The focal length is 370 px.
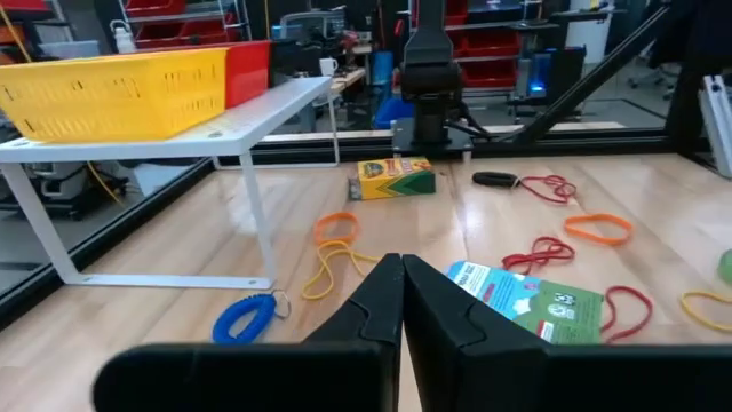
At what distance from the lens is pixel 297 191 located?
51.6cm

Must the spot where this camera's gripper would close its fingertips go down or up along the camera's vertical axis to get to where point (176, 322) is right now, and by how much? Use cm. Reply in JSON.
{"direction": "down", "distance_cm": 7.2}

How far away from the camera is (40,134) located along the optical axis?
281mm

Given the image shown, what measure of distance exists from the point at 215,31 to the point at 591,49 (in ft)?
12.215

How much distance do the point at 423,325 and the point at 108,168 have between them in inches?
117.85

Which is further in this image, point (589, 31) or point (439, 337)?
point (589, 31)

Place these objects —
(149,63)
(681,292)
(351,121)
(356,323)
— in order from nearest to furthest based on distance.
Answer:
(356,323), (149,63), (681,292), (351,121)

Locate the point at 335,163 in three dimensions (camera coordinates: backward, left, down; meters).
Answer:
(-0.593, 0.053, -0.074)

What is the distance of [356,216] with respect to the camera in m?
0.437

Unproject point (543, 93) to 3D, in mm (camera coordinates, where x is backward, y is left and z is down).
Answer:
(-3379, -1604, -1063)

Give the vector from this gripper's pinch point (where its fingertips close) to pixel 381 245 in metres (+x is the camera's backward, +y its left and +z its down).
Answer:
(-0.267, -0.003, 0.018)

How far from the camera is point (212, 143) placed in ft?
0.876

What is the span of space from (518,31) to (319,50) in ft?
7.544

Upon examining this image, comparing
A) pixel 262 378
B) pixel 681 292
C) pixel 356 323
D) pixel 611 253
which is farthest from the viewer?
pixel 611 253

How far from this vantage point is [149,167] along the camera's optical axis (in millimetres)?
1698

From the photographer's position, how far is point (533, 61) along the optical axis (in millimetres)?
3359

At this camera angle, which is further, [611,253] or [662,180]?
[662,180]

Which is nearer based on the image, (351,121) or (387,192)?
(387,192)

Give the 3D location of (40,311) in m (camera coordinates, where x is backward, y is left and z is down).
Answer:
(-0.323, 0.289, 0.090)

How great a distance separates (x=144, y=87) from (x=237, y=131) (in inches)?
2.60

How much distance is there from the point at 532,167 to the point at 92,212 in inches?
109.54

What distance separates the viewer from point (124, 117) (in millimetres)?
266

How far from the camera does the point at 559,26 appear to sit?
10.471 feet

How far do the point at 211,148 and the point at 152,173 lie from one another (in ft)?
5.547

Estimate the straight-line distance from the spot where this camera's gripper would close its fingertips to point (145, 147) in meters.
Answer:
0.248

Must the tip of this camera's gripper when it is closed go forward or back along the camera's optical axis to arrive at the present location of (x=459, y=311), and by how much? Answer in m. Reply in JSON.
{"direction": "back", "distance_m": 0.040}

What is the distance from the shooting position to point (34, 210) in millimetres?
325
